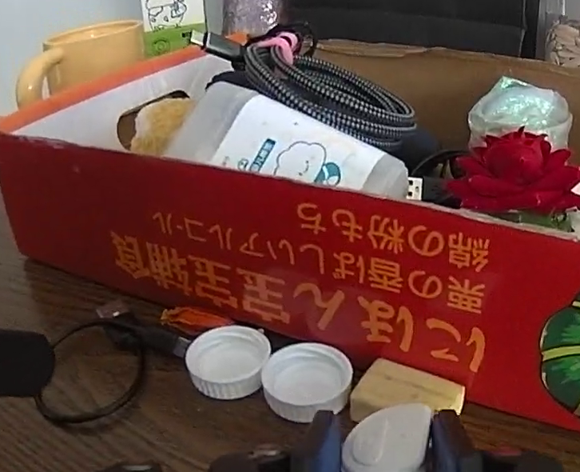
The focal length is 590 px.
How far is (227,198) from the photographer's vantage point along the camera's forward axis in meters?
0.194

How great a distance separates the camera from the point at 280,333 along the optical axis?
0.707 feet

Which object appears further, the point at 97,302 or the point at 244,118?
the point at 97,302

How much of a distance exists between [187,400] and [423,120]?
0.262m

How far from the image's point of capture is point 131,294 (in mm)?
256

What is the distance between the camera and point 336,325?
7.79 inches

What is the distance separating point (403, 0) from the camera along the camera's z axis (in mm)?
563

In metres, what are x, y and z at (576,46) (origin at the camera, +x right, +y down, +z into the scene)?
(0.260, -0.183, 0.489)

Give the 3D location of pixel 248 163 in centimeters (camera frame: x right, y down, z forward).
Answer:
(-1.6, -2.6, 21.5)

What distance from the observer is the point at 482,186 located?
224mm

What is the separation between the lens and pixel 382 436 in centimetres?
14.3

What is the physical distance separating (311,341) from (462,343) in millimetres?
57

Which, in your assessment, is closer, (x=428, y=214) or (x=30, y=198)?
(x=428, y=214)

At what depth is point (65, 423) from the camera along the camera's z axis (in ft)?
0.630

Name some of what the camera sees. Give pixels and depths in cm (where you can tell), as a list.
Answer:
- small white case (389, 448): 14.0 cm
- tan block (405, 394)
- red cardboard box (305, 268): 19.1 cm

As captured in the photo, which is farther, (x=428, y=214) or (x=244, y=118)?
(x=244, y=118)

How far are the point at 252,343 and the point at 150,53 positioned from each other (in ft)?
1.782

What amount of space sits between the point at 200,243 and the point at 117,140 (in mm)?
151
